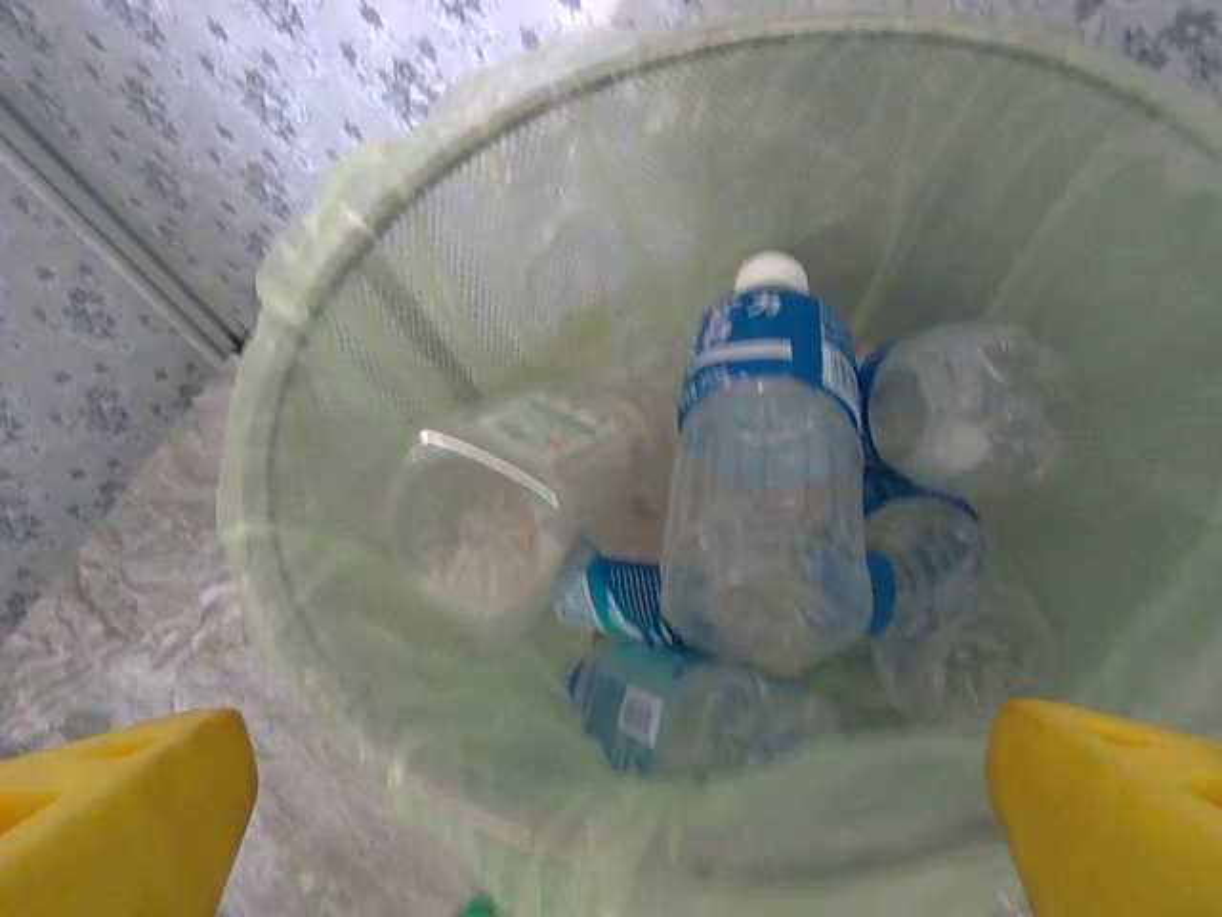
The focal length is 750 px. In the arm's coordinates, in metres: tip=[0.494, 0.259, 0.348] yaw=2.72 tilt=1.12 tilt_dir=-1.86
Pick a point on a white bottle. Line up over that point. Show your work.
White bottle: pixel (766, 583)
Spot straight below the gripper: (684, 814)
Offset right in the image: about 0.016 m
Offset up in the image: about 0.079 m
Image right, in the arm's axes = (cos(yaw), sin(yaw)) = (cos(2.72), sin(2.72)) = (-0.912, 0.409)
Image up, in the arm's axes = (-sin(yaw), cos(yaw)) = (-0.409, -0.912)
Move = offset right * image right + offset up * image up = 0.016 * (-0.912, 0.409) + 0.079 * (-0.409, -0.912) = (-0.047, -0.066) m
Target = tip + move = (0.494, 0.259) + (-0.047, -0.066) = (0.447, 0.193) m
Length of the move = sqrt((-0.047)^2 + (-0.066)^2) = 0.081 m
Lined up before the move (within 0.02 m)? 0.081 >= 0.02, so no
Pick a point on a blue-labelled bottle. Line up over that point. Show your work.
Blue-labelled bottle: pixel (965, 644)
Spot straight below the gripper: (684, 814)
Offset right in the image: about 0.077 m
Offset up in the image: about 0.075 m
Image right, in the arm's axes = (cos(yaw), sin(yaw)) = (cos(2.72), sin(2.72)) = (-0.912, 0.409)
Image up, in the arm's axes = (-sin(yaw), cos(yaw)) = (-0.409, -0.912)
Move = offset right * image right + offset up * image up = 0.077 * (-0.912, 0.409) + 0.075 * (-0.409, -0.912) = (-0.101, -0.037) m
Target = tip + move = (0.494, 0.259) + (-0.101, -0.037) = (0.393, 0.222) m
Length of the move = sqrt((-0.101)^2 + (-0.037)^2) = 0.108 m
Lined up before the move (within 0.02 m)? 0.108 >= 0.02, so no
